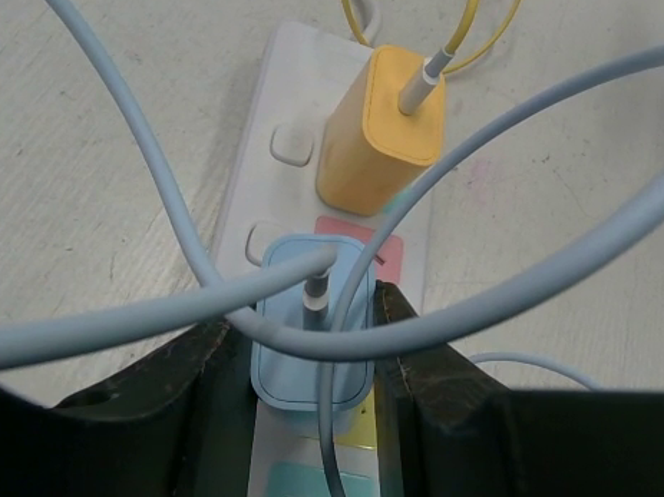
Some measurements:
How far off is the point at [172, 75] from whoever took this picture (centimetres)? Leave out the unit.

23.9

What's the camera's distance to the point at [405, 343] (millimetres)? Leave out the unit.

70

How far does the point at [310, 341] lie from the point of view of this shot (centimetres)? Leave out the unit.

8.1

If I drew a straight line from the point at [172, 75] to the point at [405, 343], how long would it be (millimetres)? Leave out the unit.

204

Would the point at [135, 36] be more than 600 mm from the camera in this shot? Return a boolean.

False

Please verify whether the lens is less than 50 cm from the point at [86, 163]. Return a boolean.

True

